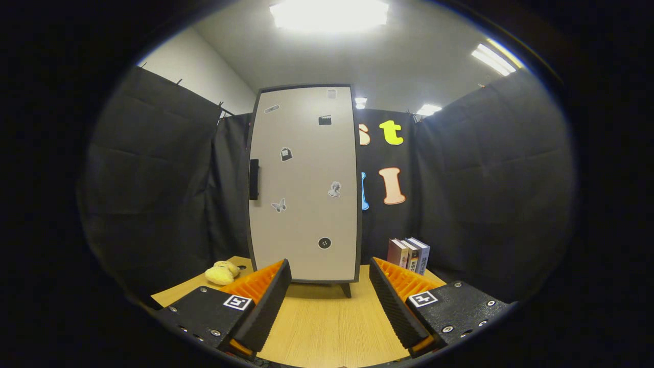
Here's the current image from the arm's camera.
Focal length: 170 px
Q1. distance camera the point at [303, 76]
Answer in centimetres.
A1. 218.3 centimetres

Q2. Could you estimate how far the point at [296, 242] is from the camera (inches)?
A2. 18.1 inches

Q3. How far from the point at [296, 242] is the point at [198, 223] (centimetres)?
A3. 117.3 centimetres

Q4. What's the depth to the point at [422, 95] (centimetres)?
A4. 223.3 centimetres

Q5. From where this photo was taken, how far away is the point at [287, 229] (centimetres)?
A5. 46.2 centimetres

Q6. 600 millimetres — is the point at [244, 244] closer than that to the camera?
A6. no

